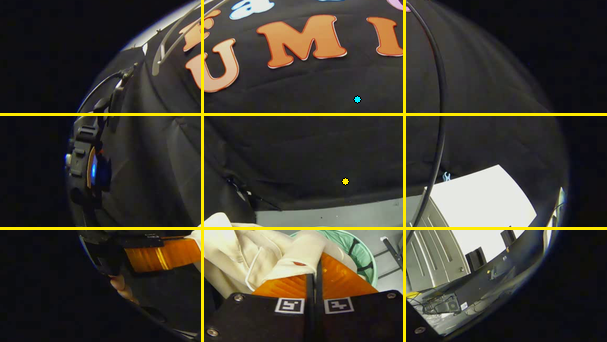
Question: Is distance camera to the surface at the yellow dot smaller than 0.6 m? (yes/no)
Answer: No.

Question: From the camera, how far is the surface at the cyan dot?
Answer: Approx. 0.734 m.

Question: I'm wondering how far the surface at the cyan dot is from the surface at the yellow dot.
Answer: Approx. 0.634 m.

